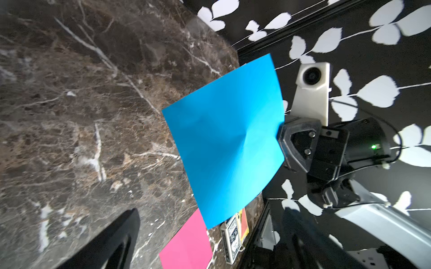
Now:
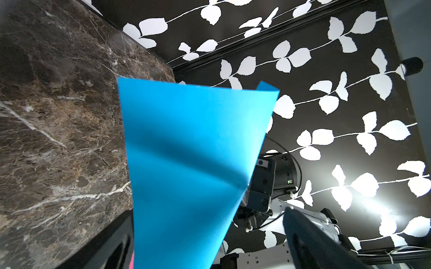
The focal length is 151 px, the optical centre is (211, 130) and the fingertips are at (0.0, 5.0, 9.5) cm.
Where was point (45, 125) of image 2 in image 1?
[148, 95]
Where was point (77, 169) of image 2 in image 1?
[166, 133]
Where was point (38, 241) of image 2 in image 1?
[145, 179]
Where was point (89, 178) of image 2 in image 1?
[173, 141]
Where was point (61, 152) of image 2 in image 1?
[157, 117]
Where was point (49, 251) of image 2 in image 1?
[150, 188]
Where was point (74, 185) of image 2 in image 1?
[164, 144]
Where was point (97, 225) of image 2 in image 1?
[177, 180]
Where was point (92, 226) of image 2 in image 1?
[174, 179]
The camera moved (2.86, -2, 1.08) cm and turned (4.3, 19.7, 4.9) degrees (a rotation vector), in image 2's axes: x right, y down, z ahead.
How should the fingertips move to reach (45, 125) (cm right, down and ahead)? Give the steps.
Same point in image 1: (148, 95)
Lens distortion: small
Without the rotation = (148, 95) rotated by (-4.3, -19.7, -4.9) degrees = (72, 109)
Disparity in x = 72 − 45 = 27 px
Pixels from centre = 72 − 211 = -139 px
Depth = (focal length × move right − pixels from centre × move ahead) / disparity = (151 × 2.86 − (-139) × 1.08) / 27 = (431.86 − (-150.12)) / 27 = 581.98 / 27 = 21.6 cm
Right of the camera = (x − centre x) × depth / focal length = (45 − 211) × 21.6 / 151 = -23.7 cm
Down from the camera = (y − centre y) × depth / focal length = (125 − 130) × 21.6 / 151 = -0.7 cm
Offset = (right, down, depth) − fingertips = (-23.7, -0.7, 21.6) − (0.0, 5.0, 9.5) = (-23.7, -5.7, 12.1) cm
Between the fingers? no
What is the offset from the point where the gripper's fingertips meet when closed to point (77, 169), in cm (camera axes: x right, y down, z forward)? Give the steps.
Same point in image 1: (166, 133)
Lens distortion: small
Without the rotation = (166, 133) rotated by (-4.3, -19.7, -4.9) degrees = (101, 153)
Disparity in x = 101 − 77 = 24 px
Pixels from centre = 101 − 211 = -110 px
Depth = (focal length × move right − pixels from centre × move ahead) / disparity = (151 × 2.86 − (-110) × 1.08) / 24 = (431.86 − (-118.8)) / 24 = 550.66 / 24 = 22.9 cm
Right of the camera ≈ -20.3 cm
Down from the camera ≈ 5.6 cm
Offset = (right, down, depth) − fingertips = (-20.3, 5.6, 22.9) − (0.0, 5.0, 9.5) = (-20.3, 0.6, 13.4) cm
Between the fingers? no
